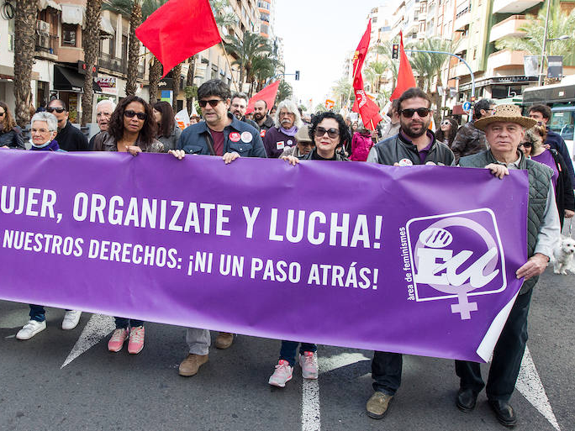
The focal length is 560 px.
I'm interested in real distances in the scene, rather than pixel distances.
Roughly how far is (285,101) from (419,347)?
432cm

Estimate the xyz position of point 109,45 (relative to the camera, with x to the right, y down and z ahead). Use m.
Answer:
(-12.05, -11.51, 37.08)

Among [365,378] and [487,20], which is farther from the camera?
[487,20]

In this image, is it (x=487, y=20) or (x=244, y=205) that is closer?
(x=244, y=205)

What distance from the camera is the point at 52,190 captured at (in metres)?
3.79

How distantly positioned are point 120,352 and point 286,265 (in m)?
1.49

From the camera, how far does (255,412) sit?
127 inches

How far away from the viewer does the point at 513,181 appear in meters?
3.26

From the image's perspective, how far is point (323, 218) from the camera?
345cm

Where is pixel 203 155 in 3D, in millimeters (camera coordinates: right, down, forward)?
(-565, -398, 3683)

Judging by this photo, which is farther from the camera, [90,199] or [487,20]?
[487,20]

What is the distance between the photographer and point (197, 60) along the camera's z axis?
4906 centimetres

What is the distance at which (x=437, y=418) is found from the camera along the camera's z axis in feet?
10.9

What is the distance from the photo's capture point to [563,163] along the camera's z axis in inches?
220

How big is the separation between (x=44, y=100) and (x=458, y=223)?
1215 inches

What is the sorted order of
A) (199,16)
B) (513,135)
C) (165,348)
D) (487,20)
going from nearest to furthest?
(513,135), (165,348), (199,16), (487,20)

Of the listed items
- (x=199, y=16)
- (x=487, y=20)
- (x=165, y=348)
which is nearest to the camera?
(x=165, y=348)

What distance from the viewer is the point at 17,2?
12705 mm

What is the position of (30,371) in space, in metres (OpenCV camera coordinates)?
(-1.68, 1.02, 3.55)

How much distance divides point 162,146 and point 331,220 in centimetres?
152

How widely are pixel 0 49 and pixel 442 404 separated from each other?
25.9m

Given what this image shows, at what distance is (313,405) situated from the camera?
3364mm

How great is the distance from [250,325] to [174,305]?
520mm
